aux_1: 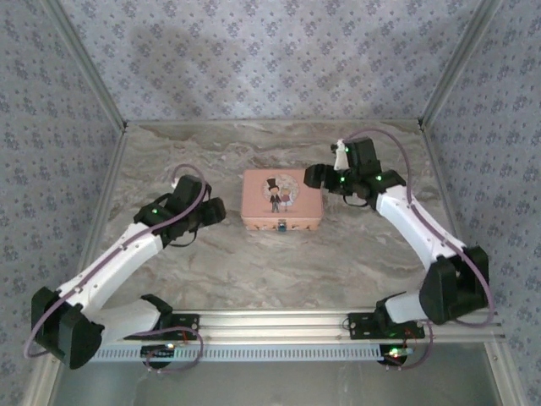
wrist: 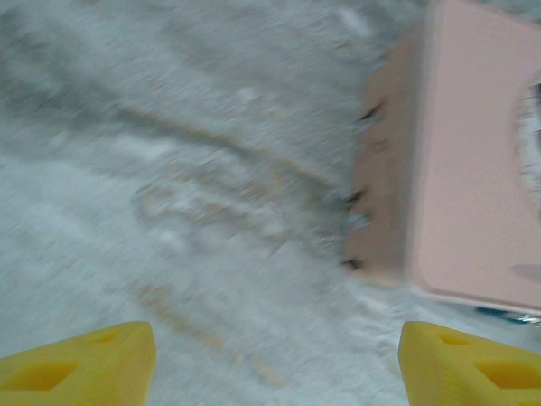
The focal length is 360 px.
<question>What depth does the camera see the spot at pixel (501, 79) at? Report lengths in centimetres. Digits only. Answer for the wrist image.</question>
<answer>21.1</answer>
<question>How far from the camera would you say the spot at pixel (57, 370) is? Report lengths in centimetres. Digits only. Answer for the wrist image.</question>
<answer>7.2</answer>
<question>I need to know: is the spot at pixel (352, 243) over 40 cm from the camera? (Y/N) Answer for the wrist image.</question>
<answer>N</answer>
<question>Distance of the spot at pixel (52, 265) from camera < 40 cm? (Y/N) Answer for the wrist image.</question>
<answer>Y</answer>
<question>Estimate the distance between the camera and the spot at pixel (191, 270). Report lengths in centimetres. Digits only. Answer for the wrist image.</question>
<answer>23.2</answer>
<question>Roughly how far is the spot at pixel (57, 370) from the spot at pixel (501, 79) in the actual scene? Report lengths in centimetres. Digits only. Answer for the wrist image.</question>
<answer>25.3</answer>
